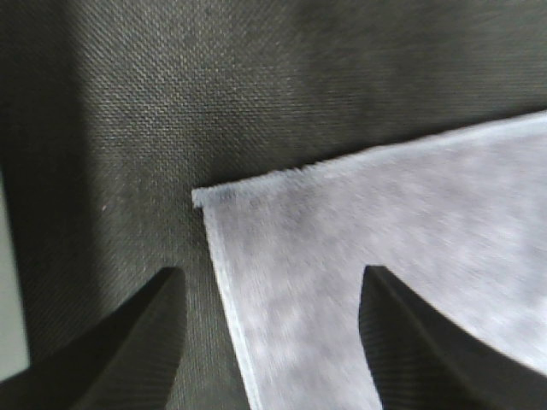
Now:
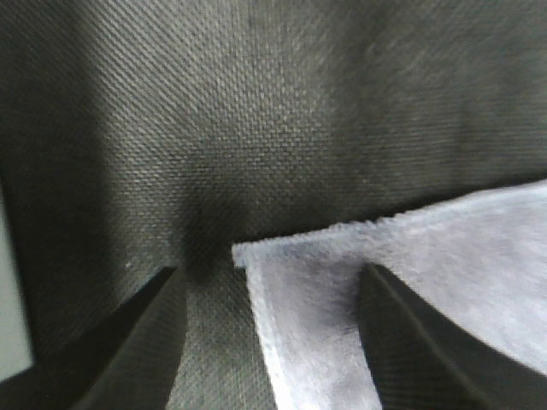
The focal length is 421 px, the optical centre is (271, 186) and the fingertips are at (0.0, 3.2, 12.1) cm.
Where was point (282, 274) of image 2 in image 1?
[231, 211]
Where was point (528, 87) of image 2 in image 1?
[411, 70]
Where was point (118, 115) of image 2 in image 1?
[97, 83]
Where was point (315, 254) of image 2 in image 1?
[257, 195]
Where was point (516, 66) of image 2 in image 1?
[403, 54]
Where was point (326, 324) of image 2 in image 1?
[264, 249]
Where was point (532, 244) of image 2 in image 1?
[412, 185]
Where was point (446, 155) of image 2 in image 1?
[354, 120]
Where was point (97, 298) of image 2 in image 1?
[77, 237]
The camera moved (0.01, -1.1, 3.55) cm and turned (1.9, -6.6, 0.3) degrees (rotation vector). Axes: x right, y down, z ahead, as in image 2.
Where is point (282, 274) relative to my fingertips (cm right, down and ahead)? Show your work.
Match in image 1: (231, 211)
Lens distortion: small
Without the rotation = (231, 211) rotated by (-1.9, 6.6, -0.3) degrees = (280, 225)
Shift in y = 225 - 274 = -49 px
Pixels from centre = 225 - 186 = 39 px
Depth = (focal length · move down - pixels from centre · move ahead) / shift = (421 · (-1.1) - 39 · 3.55) / (-49) = (-463.1 - 138.45) / (-49) = -601.55 / (-49) = 12.3 cm
Right of the camera = (x - centre x) · depth / focal length = (282 - 271) · 12.3 / 421 = 0.3 cm
Down from the camera = (y - centre y) · depth / focal length = (274 - 186) · 12.3 / 421 = 2.6 cm
From the fingertips = (right, down, depth) - fingertips = (0.3, 2.6, 12.3) - (0.0, 3.2, 12.1) = (0.3, -0.6, 0.2) cm
Between the fingers? yes
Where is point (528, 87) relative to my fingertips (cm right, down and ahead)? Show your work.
Match in image 1: (411, 70)
Lens distortion: small
Without the rotation = (411, 70) rotated by (-1.9, 6.6, -0.3) degrees = (465, 79)
Shift in x = 465 - 528 = -63 px
Pixels from centre = 465 - 271 = 194 px
Depth = (focal length · move right - pixels from centre · move ahead) / shift = (421 · 0.01 - 194 · 3.55) / (-63) = (4.21 - 688.7) / (-63) = -684.49 / (-63) = 10.9 cm
Right of the camera = (x - centre x) · depth / focal length = (528 - 271) · 10.9 / 421 = 6.7 cm
Down from the camera = (y - centre y) · depth / focal length = (87 - 186) · 10.9 / 421 = -2.6 cm
From the fingertips = (right, down, depth) - fingertips = (6.7, -2.6, 10.9) - (0.0, 3.2, 12.1) = (6.7, -5.8, -1.2) cm
Between the fingers? no
